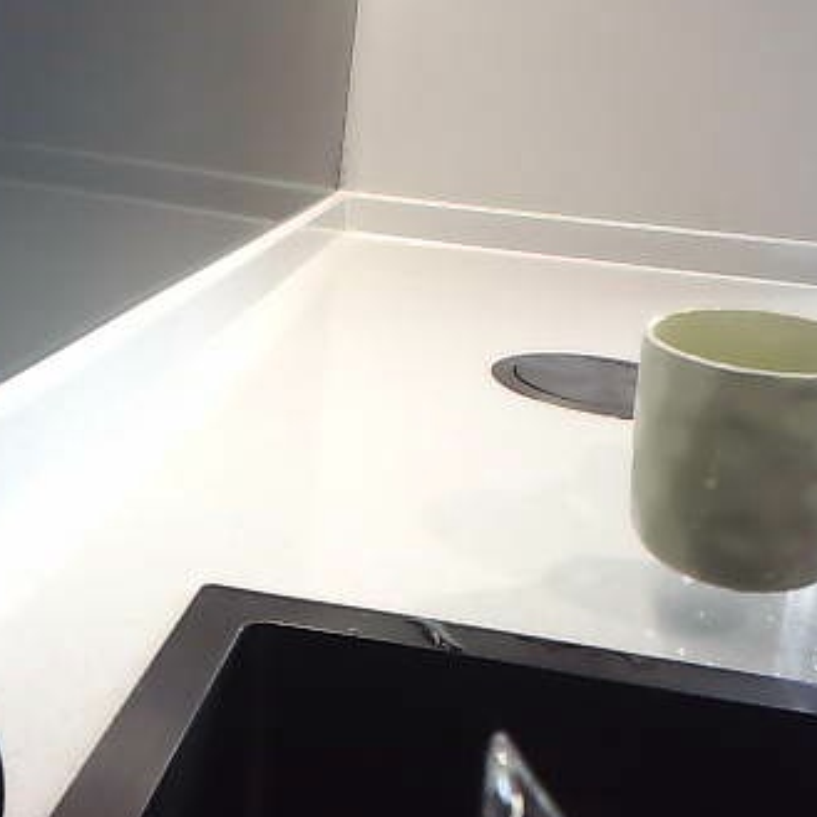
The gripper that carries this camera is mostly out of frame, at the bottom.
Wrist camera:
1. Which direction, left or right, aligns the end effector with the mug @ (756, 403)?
Right
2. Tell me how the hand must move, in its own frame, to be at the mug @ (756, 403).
Right: 0.160m, down: 0.148m, forward: 0.294m
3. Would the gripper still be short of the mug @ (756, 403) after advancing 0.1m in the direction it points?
Yes
